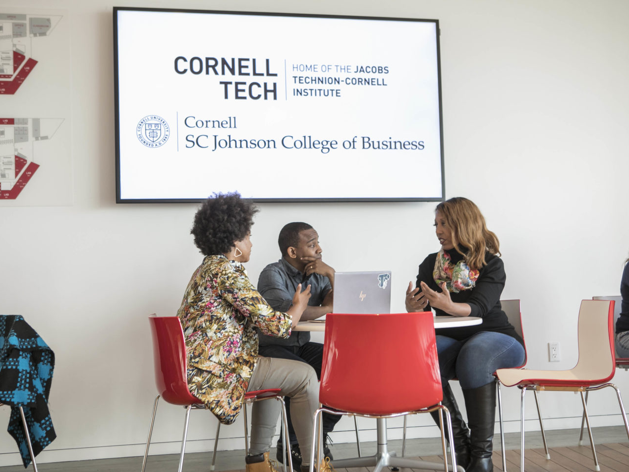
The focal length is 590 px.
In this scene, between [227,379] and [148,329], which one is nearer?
[227,379]

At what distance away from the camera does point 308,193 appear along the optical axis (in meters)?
3.53

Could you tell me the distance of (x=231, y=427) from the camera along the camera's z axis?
3.40m

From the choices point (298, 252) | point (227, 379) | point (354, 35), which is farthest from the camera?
point (354, 35)

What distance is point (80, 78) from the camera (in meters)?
3.39

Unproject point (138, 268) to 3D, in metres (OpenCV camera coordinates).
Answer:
(-1.02, 0.19, 3.41)

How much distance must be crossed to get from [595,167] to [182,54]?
2.73 meters

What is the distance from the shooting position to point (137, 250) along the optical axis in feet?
11.2

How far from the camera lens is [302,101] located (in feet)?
11.6

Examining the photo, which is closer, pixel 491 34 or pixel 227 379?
pixel 227 379

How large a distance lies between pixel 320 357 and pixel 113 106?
1864 mm

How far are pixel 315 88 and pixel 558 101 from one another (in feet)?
5.33

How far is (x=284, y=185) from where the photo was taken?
3.51 metres

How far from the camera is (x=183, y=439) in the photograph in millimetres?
2284

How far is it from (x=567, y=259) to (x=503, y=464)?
1.63 meters

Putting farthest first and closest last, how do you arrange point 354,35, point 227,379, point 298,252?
point 354,35, point 298,252, point 227,379

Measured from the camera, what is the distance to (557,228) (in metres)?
3.82

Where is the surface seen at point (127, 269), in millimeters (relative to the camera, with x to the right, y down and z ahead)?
(-1083, 194, 3400)

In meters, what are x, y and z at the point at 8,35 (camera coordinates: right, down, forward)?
(-1.73, -1.13, 3.33)

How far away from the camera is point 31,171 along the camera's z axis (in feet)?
10.9

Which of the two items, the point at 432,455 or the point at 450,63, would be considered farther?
the point at 450,63

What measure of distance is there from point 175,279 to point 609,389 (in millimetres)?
2822

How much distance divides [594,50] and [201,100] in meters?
2.60
